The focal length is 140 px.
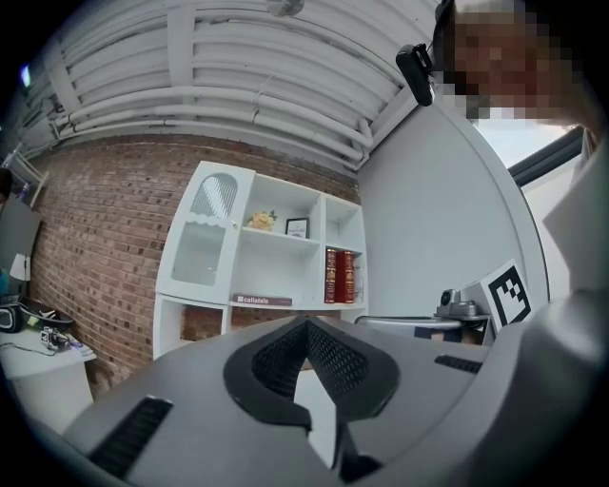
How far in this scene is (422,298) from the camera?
0.712m

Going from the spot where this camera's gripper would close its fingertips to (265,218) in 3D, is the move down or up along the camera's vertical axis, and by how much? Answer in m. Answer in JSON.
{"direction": "up", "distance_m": 0.177}

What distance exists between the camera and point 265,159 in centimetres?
111.7

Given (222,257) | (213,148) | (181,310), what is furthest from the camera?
(213,148)

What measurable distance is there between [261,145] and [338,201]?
0.934 meters

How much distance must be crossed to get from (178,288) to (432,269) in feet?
4.156

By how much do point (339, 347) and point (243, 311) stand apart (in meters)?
0.853

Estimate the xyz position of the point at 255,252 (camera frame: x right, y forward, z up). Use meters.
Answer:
(-0.287, 0.818, -0.045)

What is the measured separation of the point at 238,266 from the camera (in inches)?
29.92

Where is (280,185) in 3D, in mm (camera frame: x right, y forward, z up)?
(-134, 758, 333)

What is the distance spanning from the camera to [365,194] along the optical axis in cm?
134.3

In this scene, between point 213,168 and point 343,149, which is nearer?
point 213,168

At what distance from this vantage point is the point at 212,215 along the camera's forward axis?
54.8cm

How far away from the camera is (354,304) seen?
688 mm

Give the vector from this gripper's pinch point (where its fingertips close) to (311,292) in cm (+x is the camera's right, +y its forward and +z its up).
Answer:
(2.9, 60.8, -19.3)

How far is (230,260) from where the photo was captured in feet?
1.733

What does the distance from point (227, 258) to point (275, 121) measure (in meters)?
1.077

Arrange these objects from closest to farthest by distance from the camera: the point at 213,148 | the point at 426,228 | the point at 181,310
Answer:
the point at 181,310, the point at 426,228, the point at 213,148

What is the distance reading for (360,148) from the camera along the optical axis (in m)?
1.138

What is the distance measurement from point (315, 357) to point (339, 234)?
3.316 ft

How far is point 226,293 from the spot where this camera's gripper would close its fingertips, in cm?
50.1

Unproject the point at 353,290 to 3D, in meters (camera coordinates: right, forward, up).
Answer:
(0.253, 0.701, -0.237)

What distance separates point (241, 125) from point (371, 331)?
4.811 ft

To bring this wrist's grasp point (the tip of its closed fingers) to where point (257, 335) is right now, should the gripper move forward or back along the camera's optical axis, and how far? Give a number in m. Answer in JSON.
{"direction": "back", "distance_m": 0.033}

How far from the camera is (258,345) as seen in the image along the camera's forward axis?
6.4 centimetres

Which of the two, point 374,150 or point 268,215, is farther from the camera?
point 374,150

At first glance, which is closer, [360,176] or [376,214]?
[376,214]
